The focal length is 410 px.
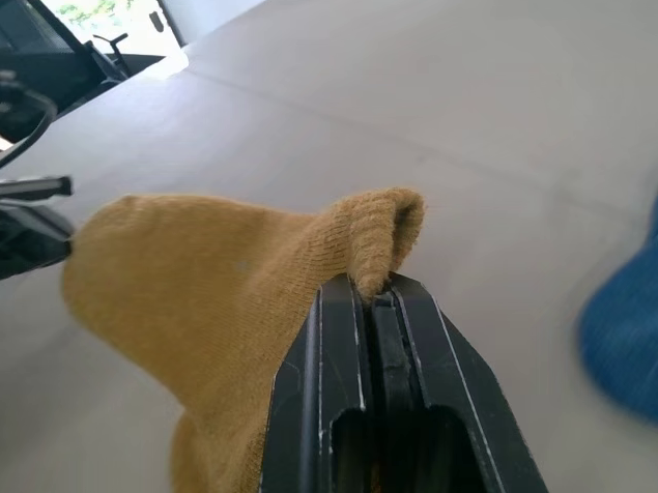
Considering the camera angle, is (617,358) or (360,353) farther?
(617,358)

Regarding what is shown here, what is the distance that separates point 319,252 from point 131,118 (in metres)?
0.53

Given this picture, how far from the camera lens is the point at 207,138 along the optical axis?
438 millimetres

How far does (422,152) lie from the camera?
32.3cm

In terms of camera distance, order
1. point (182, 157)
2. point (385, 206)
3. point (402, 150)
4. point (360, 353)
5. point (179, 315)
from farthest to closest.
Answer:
point (182, 157), point (402, 150), point (179, 315), point (385, 206), point (360, 353)

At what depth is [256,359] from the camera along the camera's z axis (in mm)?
115

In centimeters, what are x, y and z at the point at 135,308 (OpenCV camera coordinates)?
(-7.8, 2.5, 16.1)

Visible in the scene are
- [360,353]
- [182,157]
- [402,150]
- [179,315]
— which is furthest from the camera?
[182,157]

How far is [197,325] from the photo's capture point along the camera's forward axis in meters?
0.15

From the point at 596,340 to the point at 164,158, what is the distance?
0.41m

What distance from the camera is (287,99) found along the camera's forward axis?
1.467ft

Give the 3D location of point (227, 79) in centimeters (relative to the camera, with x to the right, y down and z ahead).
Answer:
(-13.5, -22.3, 53.7)

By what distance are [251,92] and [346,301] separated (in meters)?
0.47

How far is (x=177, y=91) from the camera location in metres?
0.55

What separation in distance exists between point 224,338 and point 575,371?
0.535 ft

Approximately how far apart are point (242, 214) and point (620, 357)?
0.18 metres

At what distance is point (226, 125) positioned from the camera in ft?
1.46

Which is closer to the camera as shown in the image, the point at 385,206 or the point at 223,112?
the point at 385,206

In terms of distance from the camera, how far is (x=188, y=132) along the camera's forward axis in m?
0.46

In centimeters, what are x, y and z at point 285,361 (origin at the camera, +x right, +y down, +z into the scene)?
(-0.7, 1.9, 6.7)

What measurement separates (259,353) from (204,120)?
41.7cm

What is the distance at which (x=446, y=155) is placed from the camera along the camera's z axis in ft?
1.03

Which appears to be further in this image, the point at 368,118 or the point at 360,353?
the point at 368,118
